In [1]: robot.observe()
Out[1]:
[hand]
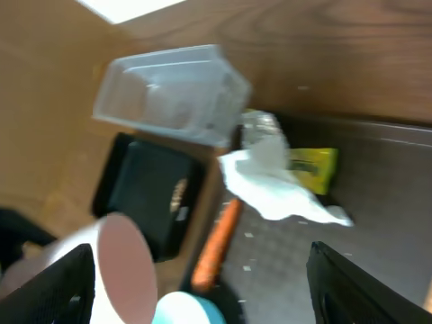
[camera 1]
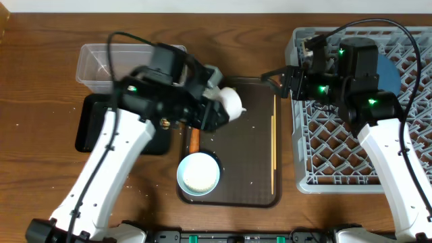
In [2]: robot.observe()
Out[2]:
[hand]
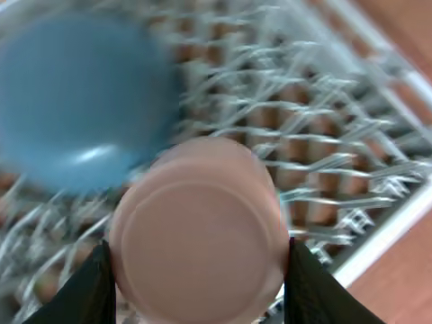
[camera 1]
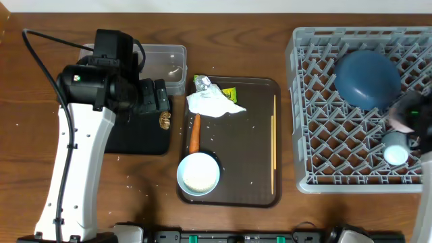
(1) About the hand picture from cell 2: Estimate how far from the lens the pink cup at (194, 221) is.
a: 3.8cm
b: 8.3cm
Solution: b: 8.3cm
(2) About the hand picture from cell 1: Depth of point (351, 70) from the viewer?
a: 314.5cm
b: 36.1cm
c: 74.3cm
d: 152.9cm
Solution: b: 36.1cm
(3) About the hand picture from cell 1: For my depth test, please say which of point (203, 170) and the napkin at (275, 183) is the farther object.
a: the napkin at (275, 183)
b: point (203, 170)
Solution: b: point (203, 170)
